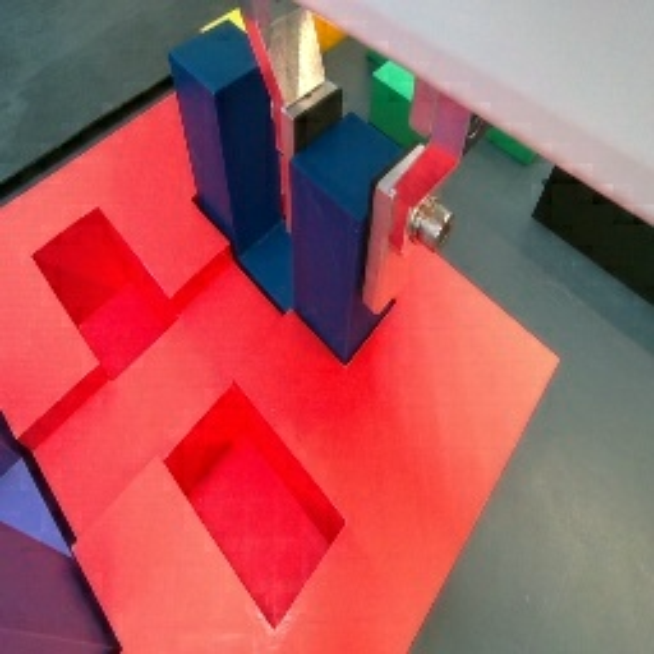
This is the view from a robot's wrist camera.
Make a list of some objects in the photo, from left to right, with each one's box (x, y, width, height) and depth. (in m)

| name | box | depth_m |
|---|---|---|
| red block with holes | [0, 100, 557, 554] | 0.184 |
| yellow block | [314, 15, 31, 36] | 0.354 |
| green block | [370, 61, 54, 87] | 0.292 |
| green block | [485, 128, 51, 38] | 0.303 |

